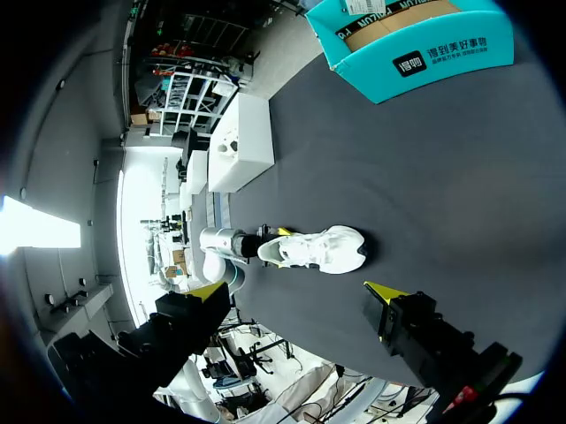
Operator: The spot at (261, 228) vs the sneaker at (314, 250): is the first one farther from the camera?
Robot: yes
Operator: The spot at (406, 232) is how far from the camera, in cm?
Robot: The depth is 30.9 cm.
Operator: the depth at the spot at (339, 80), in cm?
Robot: The camera is 39.6 cm from the spot at (339, 80).
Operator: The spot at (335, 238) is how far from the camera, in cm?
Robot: The depth is 36.0 cm.
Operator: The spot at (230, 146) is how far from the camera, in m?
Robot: Looks like 0.760 m.
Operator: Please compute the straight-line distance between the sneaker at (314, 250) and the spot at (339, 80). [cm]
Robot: I get 44.7 cm.
